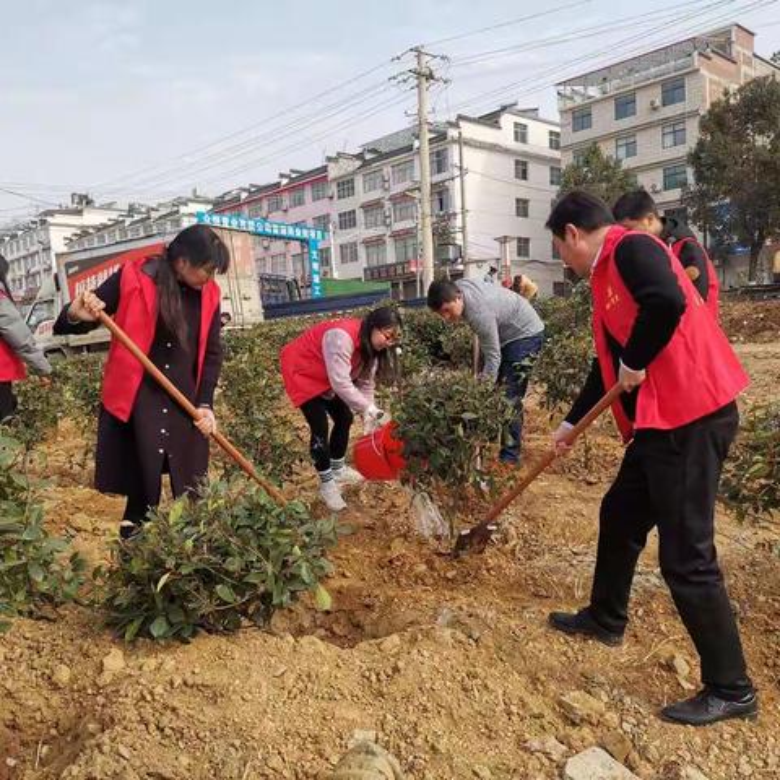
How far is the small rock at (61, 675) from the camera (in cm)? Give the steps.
Endpoints: (61, 663), (61, 687)
Actual size ≈ 7.0 cm
Size in pixels = 687 - 663 = 24 px
Focal length ≈ 780 px
Distance from the camera = focal length · actual size / size in pixels = 780 · 7.0 / 24 = 227.5 cm
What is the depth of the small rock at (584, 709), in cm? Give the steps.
Endpoints: (558, 696), (601, 720)
Actual size ≈ 14.5 cm
Size in pixels = √((601 - 558)² + (720 - 696)²) = 49 px
Distance from the camera = focal length · actual size / size in pixels = 780 · 14.5 / 49 = 230.8 cm
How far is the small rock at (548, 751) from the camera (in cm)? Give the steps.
Endpoints: (526, 738), (567, 755)
Actual size ≈ 12.3 cm
Size in pixels = √((567 - 526)² + (755 - 738)²) = 44 px
Distance from the camera = focal length · actual size / size in pixels = 780 · 12.3 / 44 = 218.0 cm
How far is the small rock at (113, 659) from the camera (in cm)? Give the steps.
Endpoints: (114, 647), (114, 673)
Actual size ≈ 7.8 cm
Size in pixels = 673 - 647 = 26 px
Distance from the camera = focal length · actual size / size in pixels = 780 · 7.8 / 26 = 234.0 cm
